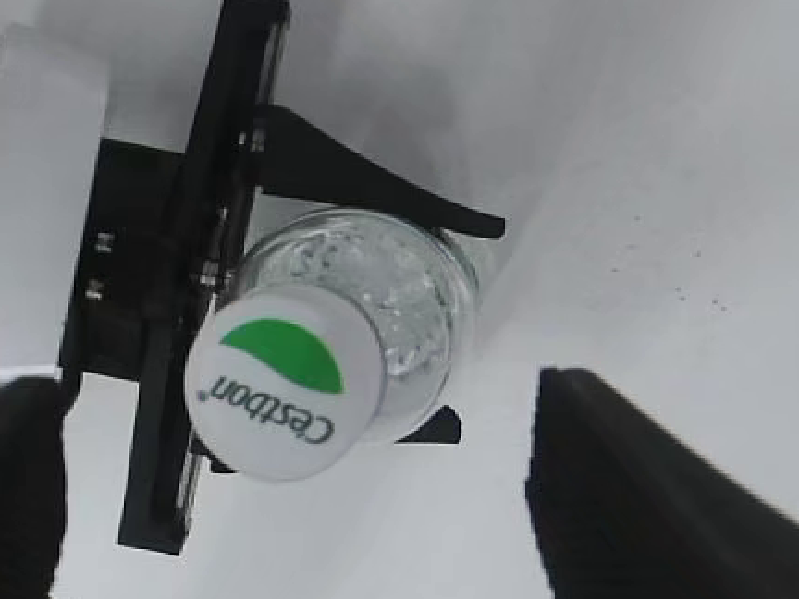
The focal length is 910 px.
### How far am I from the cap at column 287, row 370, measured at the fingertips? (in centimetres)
2.6

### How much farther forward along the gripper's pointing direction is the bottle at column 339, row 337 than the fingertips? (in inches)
1.1

